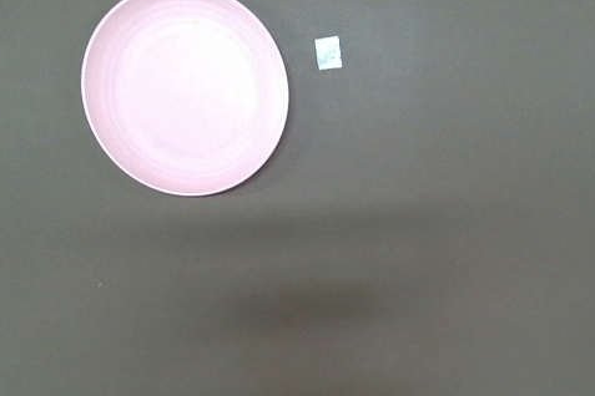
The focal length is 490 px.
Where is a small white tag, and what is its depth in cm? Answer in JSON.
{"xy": [328, 50], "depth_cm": 48.5}
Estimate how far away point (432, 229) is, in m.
0.532
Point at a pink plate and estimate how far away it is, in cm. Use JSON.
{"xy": [185, 85], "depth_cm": 48.3}
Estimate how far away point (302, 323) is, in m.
0.553
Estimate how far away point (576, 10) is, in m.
0.483
